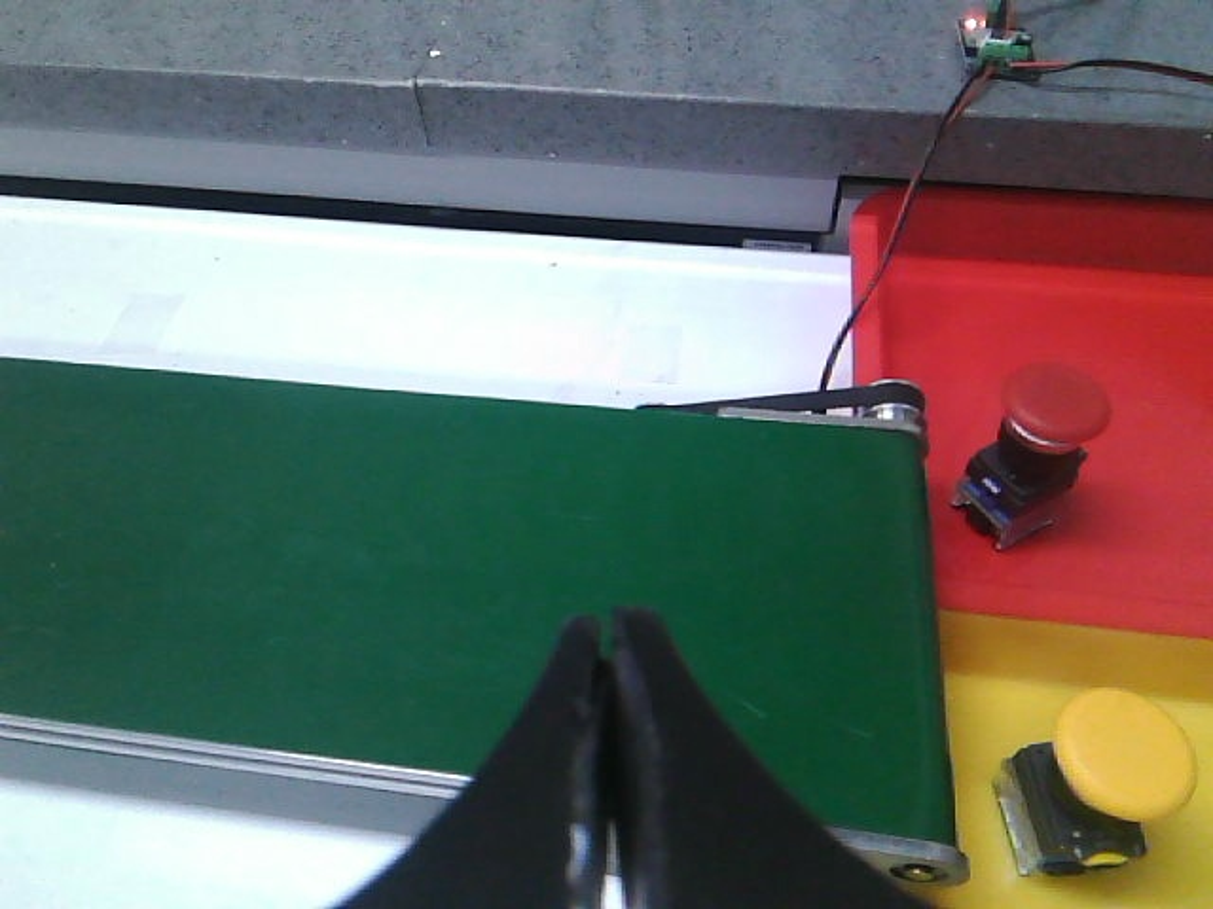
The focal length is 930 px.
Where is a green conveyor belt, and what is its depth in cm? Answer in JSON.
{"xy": [438, 570], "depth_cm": 32.2}
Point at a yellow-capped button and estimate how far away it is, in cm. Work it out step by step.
Pixel: (1100, 777)
Endpoints: (1103, 813), (1148, 700)
Apparent span = sqrt((1148 - 1103)^2 + (813 - 700)^2) = 122 px
Actual span: about 3.6 cm
Depth = focal length * actual span / apparent span = 930 * 3.6 / 122 = 27.4 cm
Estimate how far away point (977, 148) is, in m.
0.446
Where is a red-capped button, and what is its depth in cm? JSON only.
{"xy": [1028, 445], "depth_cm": 34.7}
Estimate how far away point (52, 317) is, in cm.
51.5
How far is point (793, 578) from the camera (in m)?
0.314
